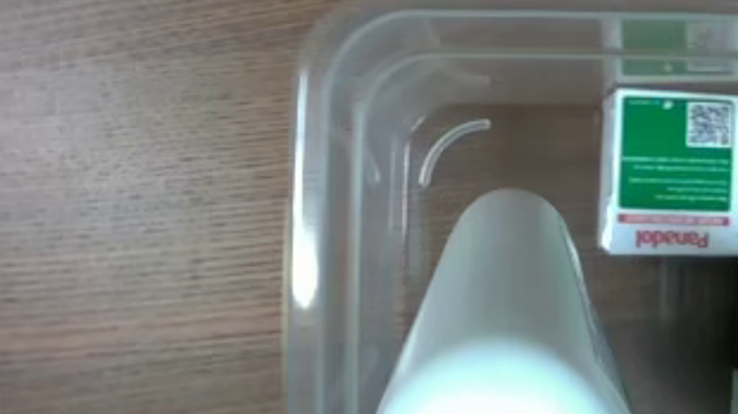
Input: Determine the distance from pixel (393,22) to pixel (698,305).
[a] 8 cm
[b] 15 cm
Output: [b] 15 cm
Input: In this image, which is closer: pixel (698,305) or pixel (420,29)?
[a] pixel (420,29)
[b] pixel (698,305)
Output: [a] pixel (420,29)
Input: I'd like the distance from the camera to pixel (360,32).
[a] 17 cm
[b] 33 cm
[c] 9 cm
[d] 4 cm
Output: [a] 17 cm
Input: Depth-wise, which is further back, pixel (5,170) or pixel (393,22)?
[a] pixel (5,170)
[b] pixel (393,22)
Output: [a] pixel (5,170)
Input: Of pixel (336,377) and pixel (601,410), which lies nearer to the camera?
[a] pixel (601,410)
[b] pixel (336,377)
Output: [a] pixel (601,410)
